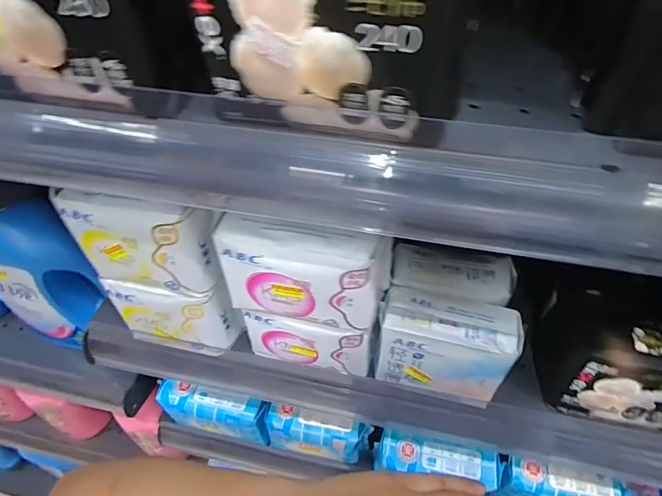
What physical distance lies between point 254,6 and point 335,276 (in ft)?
0.513

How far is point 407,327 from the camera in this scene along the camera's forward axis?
1.033 feet

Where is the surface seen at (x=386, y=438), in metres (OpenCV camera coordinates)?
(0.063, 0.214, 0.475)

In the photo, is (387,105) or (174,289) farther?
(174,289)

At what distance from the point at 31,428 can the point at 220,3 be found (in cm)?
102.6

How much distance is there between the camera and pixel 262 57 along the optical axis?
17.2cm

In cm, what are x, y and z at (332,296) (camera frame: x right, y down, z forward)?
(0.1, 3.2, 28.0)

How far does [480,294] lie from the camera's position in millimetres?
333

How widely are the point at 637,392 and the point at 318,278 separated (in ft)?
0.793

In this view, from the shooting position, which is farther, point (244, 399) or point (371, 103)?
point (244, 399)

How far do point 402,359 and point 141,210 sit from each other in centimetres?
21.8

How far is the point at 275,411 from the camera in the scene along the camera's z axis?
49.9cm

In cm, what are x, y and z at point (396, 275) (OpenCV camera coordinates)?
(5.3, 2.3, 34.6)

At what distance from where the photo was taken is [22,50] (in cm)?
19.7

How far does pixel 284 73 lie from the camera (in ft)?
0.583

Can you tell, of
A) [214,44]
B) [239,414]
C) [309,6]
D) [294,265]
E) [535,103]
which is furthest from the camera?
[239,414]

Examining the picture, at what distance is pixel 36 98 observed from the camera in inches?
8.85

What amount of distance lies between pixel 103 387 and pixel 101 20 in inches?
18.32

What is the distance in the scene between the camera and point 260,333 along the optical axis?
1.166 ft

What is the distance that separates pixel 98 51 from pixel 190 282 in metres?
0.173

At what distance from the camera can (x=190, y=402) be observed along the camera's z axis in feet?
1.663

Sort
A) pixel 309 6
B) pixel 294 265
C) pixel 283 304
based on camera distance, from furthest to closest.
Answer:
1. pixel 283 304
2. pixel 294 265
3. pixel 309 6

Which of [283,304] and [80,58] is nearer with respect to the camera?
[80,58]
